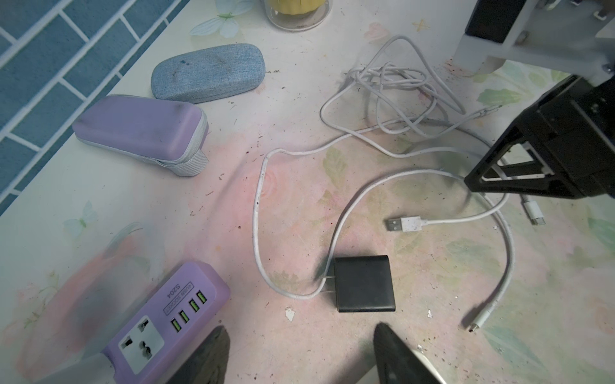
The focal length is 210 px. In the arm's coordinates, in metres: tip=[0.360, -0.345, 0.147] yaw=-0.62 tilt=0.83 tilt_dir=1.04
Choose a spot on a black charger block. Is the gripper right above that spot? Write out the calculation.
Black charger block: at (363, 284)
Going straight down, the gripper lands at: (312, 306)
Error right in the picture ≈ 0.047 m
Error up in the picture ≈ 0.019 m
Picture right, in the arm's axes = (cos(yaw), sin(yaw)) = (cos(-0.62), sin(-0.62)) = (0.814, -0.581)
Picture up, in the arm's axes = (-sin(yaw), cos(yaw)) = (0.581, 0.814)
Move = error right · picture right + error up · picture up = 0.047 · (0.814, -0.581) + 0.019 · (0.581, 0.814) = (0.049, -0.012) m
Target = tip + move = (0.360, -0.345) + (0.049, -0.012) = (0.409, -0.357) m
Distance to move = √(0.049² + (-0.012)²) = 0.050 m
Lined up (within 0.02 m)? 0.050 ≥ 0.02, so no
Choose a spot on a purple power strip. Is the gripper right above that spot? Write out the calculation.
Purple power strip: at (166, 316)
Going straight down, the gripper lands at: (312, 306)
Error right in the picture ≈ -0.135 m
Error up in the picture ≈ -0.007 m
Picture right, in the arm's axes = (cos(yaw), sin(yaw)) = (cos(-0.62), sin(-0.62)) = (0.814, -0.581)
Picture up, in the arm's axes = (-sin(yaw), cos(yaw)) = (0.581, 0.814)
Move = error right · picture right + error up · picture up = -0.135 · (0.814, -0.581) + (-0.007) · (0.581, 0.814) = (-0.114, 0.073) m
Target = tip + move = (0.360, -0.345) + (-0.114, 0.073) = (0.246, -0.272) m
Distance to move = √((-0.114)² + 0.073²) = 0.135 m
Lined up (within 0.02 m)? 0.135 ≥ 0.02, so no
